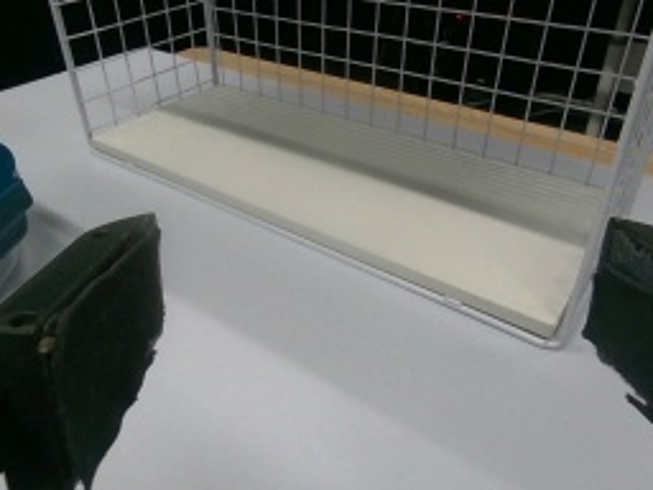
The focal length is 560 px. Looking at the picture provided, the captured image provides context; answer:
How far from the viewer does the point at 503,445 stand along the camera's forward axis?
245mm

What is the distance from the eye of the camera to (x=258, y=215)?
1.255 ft

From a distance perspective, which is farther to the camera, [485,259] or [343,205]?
[343,205]

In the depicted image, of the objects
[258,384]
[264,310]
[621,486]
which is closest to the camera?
[621,486]

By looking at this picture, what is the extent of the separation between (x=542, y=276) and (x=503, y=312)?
38 millimetres

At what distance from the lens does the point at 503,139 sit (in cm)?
47.1

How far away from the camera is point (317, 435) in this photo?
0.249 m

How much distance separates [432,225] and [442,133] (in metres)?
0.149

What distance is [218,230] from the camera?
0.378 metres

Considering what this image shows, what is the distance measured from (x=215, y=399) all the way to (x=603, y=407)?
0.181 metres

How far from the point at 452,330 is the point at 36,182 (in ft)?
1.110

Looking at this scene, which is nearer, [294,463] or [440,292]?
[294,463]

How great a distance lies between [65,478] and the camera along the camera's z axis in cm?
6.9

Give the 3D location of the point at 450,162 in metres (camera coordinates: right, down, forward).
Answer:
(0.096, -0.064, 0.428)

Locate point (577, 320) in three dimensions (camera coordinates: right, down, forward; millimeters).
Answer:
(136, 41, 302)

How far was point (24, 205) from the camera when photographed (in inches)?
11.91

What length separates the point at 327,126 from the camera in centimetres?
48.1

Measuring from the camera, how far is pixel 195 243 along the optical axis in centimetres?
36.6

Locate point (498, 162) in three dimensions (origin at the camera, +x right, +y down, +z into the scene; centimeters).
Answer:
(13.3, -6.4, 42.8)

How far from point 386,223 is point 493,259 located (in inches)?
2.82

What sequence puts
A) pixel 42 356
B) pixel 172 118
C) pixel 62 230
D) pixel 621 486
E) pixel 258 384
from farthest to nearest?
pixel 172 118
pixel 62 230
pixel 258 384
pixel 621 486
pixel 42 356

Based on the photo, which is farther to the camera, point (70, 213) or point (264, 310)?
point (70, 213)
